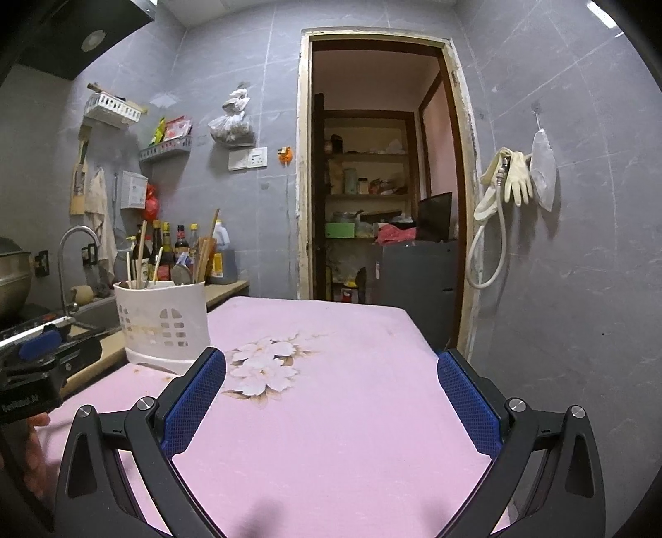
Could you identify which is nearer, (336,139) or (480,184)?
(480,184)

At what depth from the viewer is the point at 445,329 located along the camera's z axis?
138.3 cm

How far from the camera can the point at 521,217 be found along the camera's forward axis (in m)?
0.727

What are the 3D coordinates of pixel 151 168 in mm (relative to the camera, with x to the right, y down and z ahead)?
(-877, -534, 951)

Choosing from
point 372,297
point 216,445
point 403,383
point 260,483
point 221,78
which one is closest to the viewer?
point 260,483

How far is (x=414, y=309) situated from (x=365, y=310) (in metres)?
0.873

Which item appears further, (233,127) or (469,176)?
(469,176)

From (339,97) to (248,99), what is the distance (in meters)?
1.518

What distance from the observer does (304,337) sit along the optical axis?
450 mm

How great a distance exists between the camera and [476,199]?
2.950ft

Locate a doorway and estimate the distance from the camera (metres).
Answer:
[381,166], 2.183 metres

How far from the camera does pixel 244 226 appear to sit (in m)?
0.985

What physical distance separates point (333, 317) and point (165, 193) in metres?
1.013

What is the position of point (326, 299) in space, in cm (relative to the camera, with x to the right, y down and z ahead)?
(-1.4, 18.3, 200.6)

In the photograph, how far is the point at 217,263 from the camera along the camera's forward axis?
0.909m

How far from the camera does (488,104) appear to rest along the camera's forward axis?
2.574 feet

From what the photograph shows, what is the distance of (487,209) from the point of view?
2.626 feet

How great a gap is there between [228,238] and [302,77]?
0.788 m
